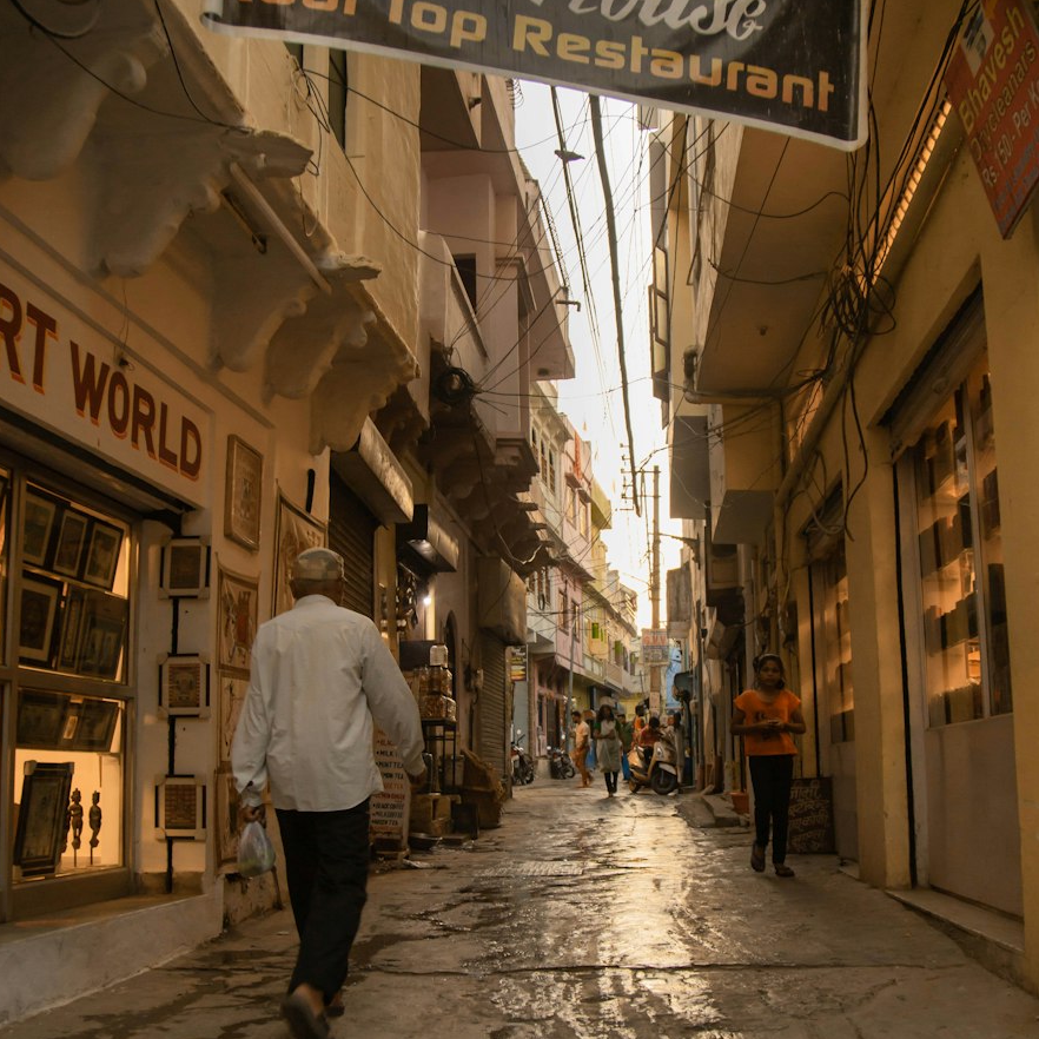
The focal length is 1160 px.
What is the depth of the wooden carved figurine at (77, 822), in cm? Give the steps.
Opposite edges: (76, 787), (76, 865)
True span ~ 37.0 cm
Span in pixels = 865 - 787 = 78 px
Depth = focal length * true span / span in pixels = 1160 * 37.0 / 78 = 550.3 cm
